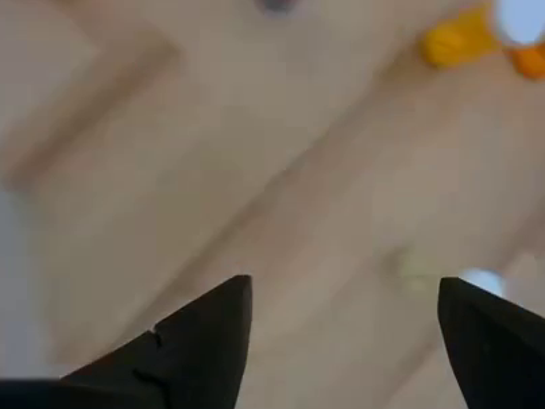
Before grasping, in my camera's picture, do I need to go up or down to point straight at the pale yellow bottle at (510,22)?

Up

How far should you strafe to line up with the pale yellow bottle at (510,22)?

73 mm to the right

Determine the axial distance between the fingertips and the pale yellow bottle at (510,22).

Approximately 102 mm

